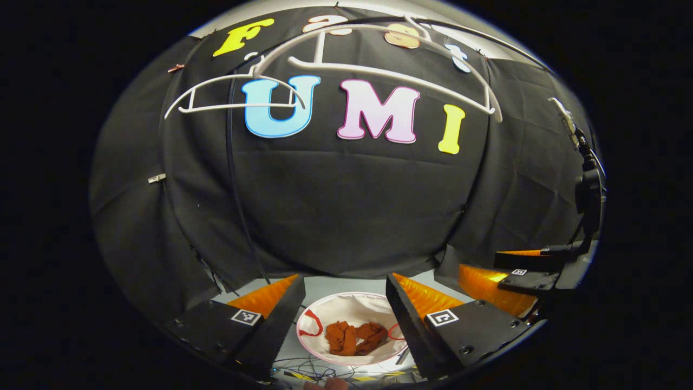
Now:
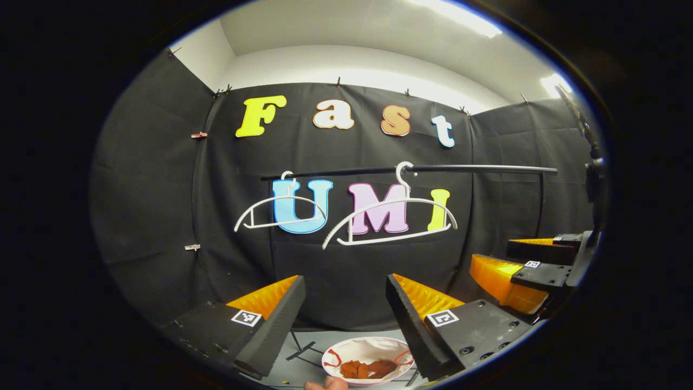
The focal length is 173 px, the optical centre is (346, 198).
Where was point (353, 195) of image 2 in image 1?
[347, 92]
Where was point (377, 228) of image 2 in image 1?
[375, 134]
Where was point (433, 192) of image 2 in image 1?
[446, 106]
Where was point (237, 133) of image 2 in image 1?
[214, 54]
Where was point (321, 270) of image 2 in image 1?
[303, 188]
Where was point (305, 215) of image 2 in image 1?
[283, 116]
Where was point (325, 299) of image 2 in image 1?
[308, 230]
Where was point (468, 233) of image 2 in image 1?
[481, 165]
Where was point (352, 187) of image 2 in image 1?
[345, 83]
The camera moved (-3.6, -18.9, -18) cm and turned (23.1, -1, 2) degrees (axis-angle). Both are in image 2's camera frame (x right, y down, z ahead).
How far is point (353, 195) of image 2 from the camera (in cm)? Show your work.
Match in image 1: (347, 92)
Lens distortion: too large to triangulate
Depth ≈ 88.6 cm
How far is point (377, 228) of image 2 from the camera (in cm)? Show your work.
Match in image 1: (375, 134)
Lens distortion: too large to triangulate
Depth ≈ 87.6 cm
